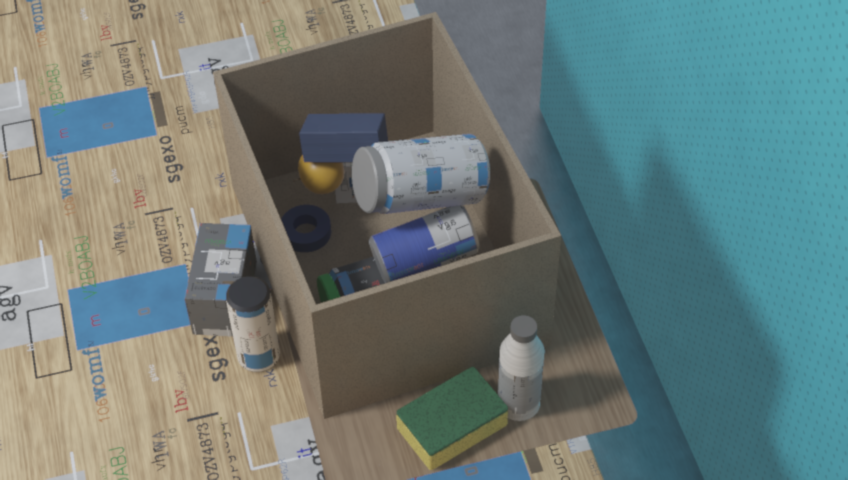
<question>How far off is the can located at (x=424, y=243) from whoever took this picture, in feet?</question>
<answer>6.0 ft.</answer>
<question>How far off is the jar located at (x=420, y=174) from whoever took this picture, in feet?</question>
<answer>5.8 ft.</answer>
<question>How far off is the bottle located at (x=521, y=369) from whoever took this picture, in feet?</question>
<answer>5.7 ft.</answer>
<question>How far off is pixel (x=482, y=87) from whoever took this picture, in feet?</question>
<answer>10.5 ft.</answer>
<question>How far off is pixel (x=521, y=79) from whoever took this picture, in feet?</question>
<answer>10.5 ft.</answer>
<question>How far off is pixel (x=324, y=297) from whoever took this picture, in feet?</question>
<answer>6.2 ft.</answer>
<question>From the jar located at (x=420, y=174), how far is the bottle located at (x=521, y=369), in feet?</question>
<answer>0.8 ft.</answer>
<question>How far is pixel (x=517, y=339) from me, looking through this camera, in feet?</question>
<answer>5.7 ft.</answer>
